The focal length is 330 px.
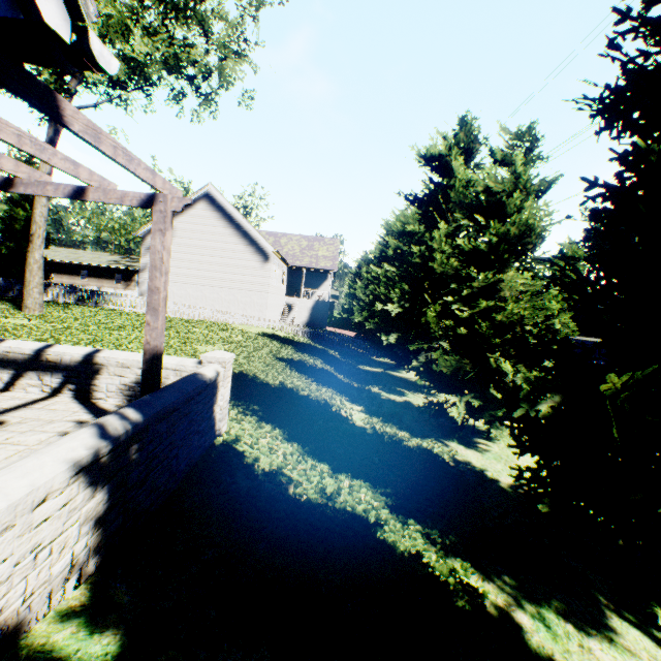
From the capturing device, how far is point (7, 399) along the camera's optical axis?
518 cm

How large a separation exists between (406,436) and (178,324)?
15.3 meters

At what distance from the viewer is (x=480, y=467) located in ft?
26.3

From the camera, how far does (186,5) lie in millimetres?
16625

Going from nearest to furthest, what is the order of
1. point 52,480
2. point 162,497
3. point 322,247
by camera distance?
point 52,480 → point 162,497 → point 322,247

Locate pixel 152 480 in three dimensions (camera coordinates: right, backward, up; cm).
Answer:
(-184, -341, -155)

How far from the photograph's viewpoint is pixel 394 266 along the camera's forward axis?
66.6ft

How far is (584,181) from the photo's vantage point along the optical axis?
5.11 m

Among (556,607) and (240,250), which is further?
(240,250)

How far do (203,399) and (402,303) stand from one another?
11229 millimetres

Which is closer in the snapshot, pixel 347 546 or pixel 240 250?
pixel 347 546

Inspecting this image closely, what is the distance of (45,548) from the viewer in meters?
2.08

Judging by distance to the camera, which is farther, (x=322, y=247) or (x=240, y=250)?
(x=322, y=247)

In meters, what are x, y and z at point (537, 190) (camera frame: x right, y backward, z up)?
(5.86, -9.35, 3.96)

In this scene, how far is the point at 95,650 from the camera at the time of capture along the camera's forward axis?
6.72 ft

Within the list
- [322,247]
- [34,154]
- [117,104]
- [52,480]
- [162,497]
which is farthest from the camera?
[322,247]

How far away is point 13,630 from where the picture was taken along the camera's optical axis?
1904 mm

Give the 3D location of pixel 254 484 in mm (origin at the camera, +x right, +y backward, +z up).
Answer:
(-1084, -4719, -2205)

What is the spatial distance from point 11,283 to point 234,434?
30.2m

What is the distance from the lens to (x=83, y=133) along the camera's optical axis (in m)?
2.44

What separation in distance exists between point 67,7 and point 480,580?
20.1ft

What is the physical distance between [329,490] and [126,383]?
12.5 ft

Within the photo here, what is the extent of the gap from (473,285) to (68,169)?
8997 millimetres
